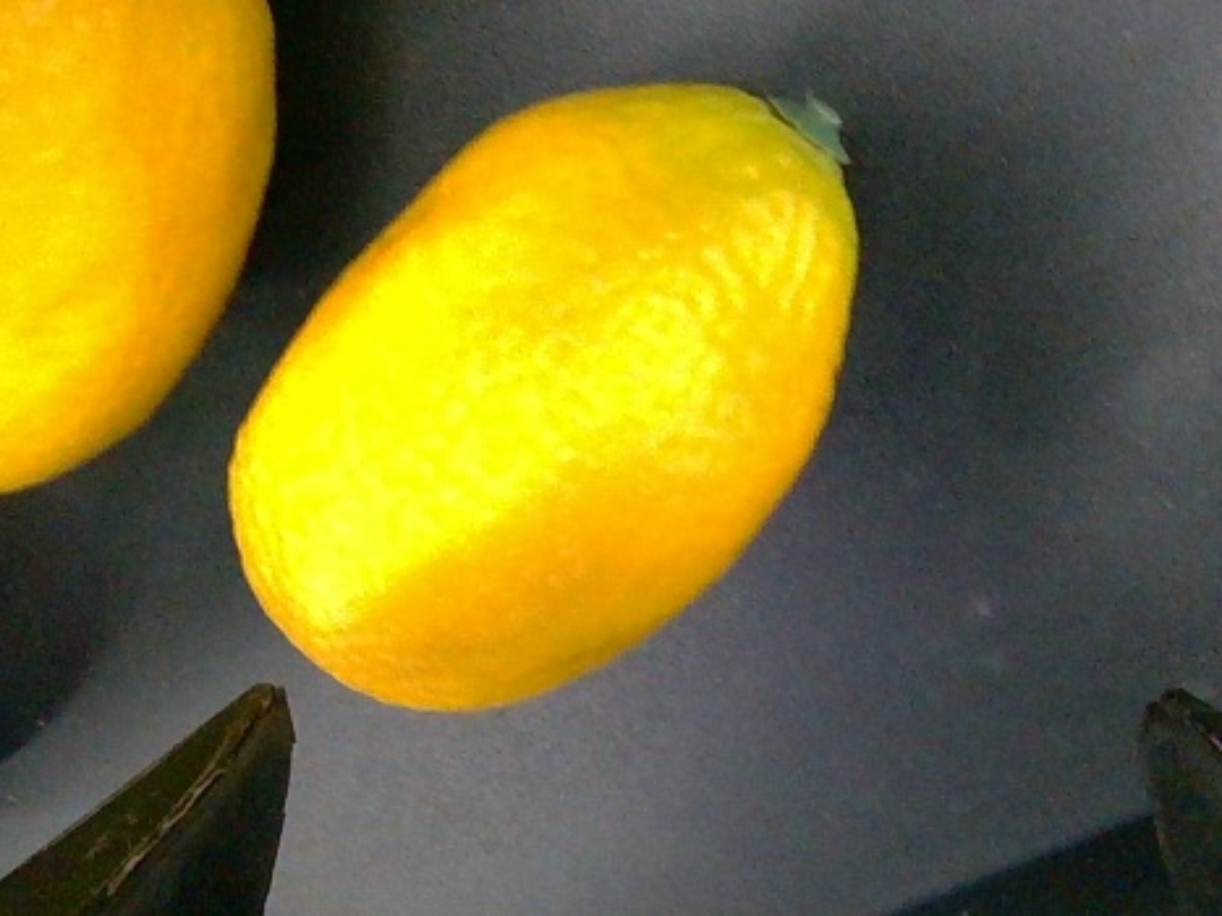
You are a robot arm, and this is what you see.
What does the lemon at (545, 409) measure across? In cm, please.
about 4.7 centimetres

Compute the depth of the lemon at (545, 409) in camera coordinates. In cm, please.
about 9.1 centimetres

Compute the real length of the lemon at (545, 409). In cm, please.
about 7.2 centimetres

